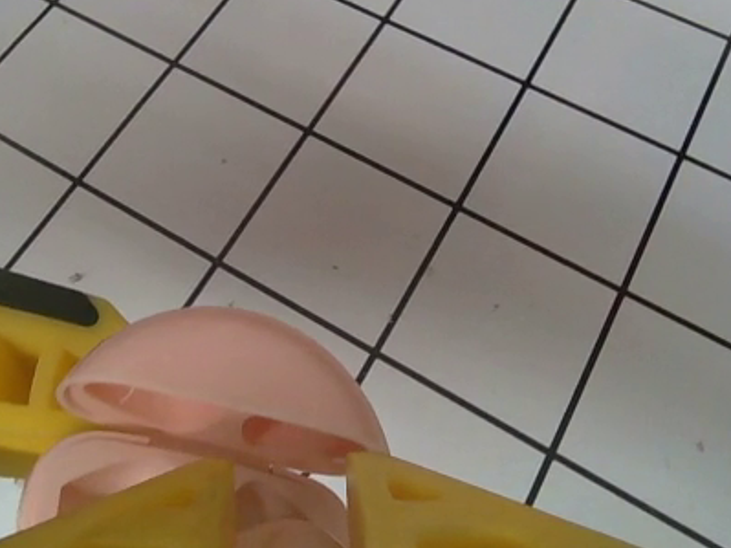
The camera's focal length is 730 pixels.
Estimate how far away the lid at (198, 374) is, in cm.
9.1
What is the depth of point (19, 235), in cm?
41.6
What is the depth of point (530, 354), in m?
0.38
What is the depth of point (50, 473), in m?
0.09
